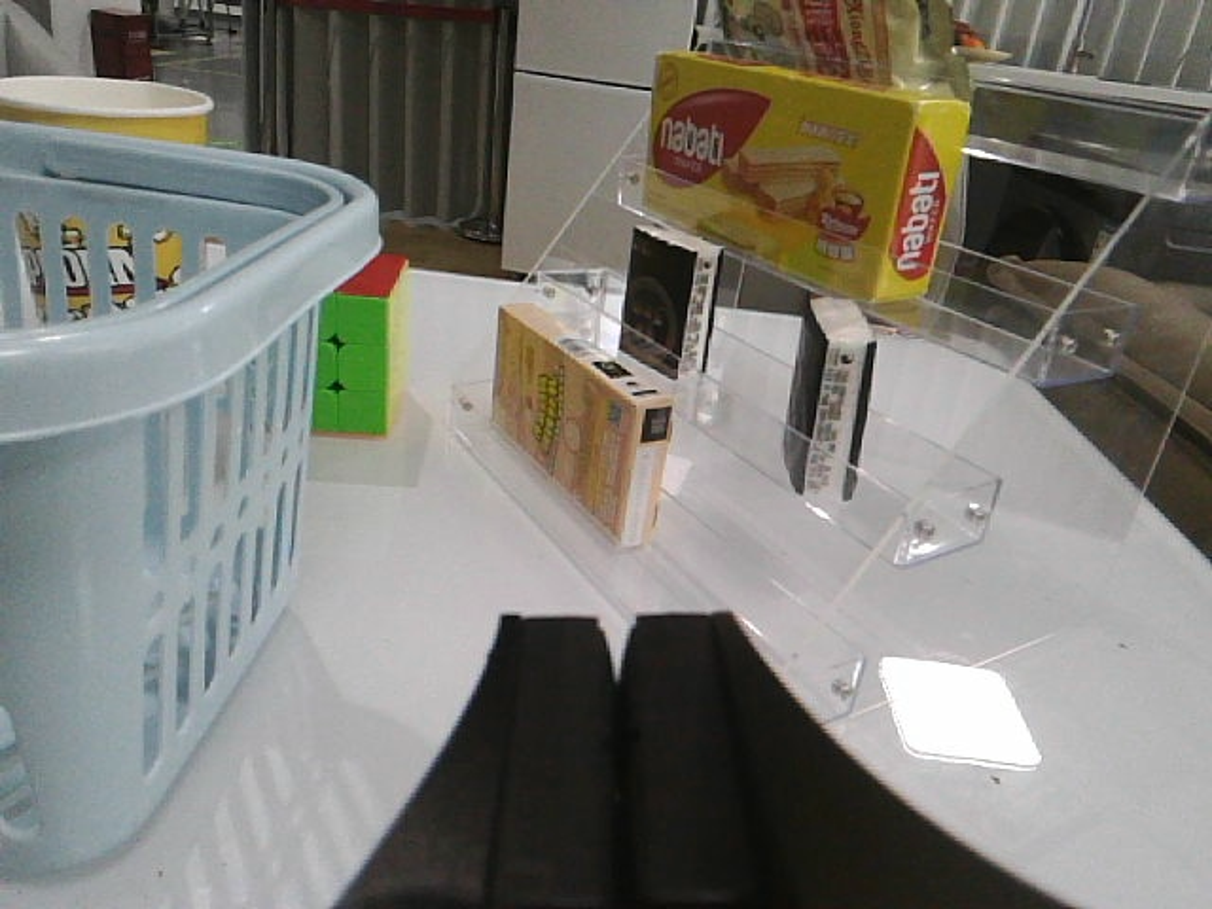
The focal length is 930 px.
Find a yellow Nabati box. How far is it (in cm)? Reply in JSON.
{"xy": [805, 160], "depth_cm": 45.4}
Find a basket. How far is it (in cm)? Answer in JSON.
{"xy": [152, 381], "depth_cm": 20.5}
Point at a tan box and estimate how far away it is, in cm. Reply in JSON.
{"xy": [578, 419], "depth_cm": 49.5}
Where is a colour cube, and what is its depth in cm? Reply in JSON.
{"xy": [362, 345], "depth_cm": 54.4}
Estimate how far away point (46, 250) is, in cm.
38.2
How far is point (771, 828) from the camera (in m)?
0.074
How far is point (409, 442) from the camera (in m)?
0.576
